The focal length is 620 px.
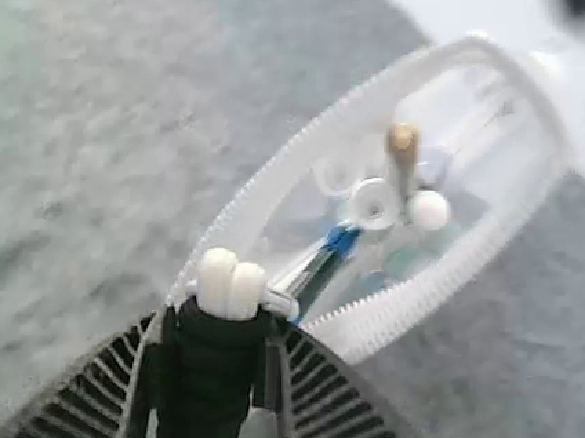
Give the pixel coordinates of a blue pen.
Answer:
[330, 254]

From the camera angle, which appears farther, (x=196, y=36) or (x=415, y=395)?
(x=196, y=36)

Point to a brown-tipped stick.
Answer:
(402, 145)

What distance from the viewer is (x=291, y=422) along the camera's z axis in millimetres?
93

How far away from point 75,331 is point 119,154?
0.293 ft

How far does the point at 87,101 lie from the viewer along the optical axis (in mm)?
293

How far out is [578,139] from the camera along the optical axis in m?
0.423

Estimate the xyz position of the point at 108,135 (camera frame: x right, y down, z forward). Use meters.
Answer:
(-0.086, -0.039, 0.285)

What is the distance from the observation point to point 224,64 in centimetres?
34.4

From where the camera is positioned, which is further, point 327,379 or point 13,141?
point 13,141

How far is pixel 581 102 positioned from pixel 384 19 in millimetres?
138

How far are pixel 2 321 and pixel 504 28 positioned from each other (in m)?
0.361

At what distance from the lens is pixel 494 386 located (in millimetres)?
279

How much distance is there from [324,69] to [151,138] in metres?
0.127

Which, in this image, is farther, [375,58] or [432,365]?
[375,58]

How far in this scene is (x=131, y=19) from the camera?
339 mm

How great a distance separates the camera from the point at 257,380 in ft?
0.378

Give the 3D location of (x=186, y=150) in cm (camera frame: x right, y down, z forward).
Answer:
(-5.1, -3.3, 29.7)

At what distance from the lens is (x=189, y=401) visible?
0.116 m
